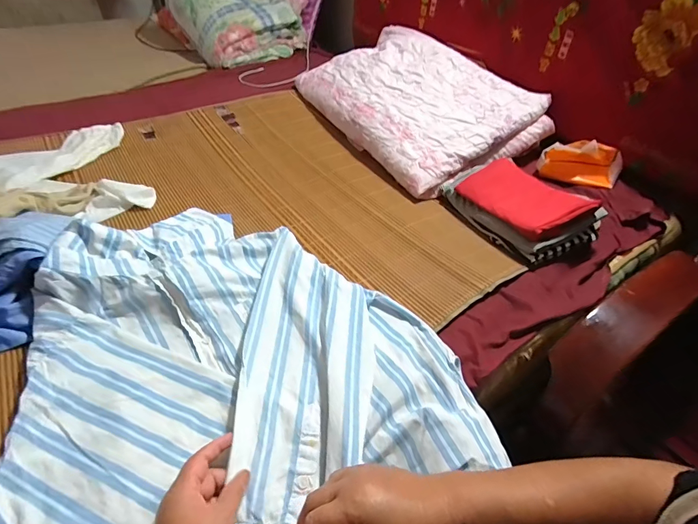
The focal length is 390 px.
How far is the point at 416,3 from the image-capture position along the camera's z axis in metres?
1.19

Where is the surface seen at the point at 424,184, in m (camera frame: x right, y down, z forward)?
(0.166, -0.170, 0.851)

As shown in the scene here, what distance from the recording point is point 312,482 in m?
0.42

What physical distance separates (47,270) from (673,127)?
3.773 ft

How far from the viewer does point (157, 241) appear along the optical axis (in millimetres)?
626

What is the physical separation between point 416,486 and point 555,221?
20.88 inches

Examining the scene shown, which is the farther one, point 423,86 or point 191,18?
point 191,18

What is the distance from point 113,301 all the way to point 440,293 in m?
0.50

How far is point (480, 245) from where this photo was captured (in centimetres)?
74.3

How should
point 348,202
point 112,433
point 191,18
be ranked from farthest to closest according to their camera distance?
point 191,18
point 348,202
point 112,433

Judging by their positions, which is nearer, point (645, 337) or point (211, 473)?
point (211, 473)

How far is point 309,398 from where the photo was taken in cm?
48.5

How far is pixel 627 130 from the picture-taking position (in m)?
0.89

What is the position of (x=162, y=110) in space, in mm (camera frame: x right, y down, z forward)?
(-529, -428, 1097)

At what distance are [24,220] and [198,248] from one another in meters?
0.25

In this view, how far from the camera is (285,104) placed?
47.05 inches

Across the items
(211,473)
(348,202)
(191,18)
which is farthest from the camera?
(191,18)

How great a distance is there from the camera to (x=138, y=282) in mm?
567

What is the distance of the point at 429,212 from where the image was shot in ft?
2.70

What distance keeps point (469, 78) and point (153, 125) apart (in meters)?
0.86

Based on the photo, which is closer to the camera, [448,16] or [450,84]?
[450,84]

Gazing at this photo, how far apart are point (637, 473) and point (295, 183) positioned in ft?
2.54

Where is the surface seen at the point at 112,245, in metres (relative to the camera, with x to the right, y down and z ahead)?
(-0.361, -0.024, 0.591)
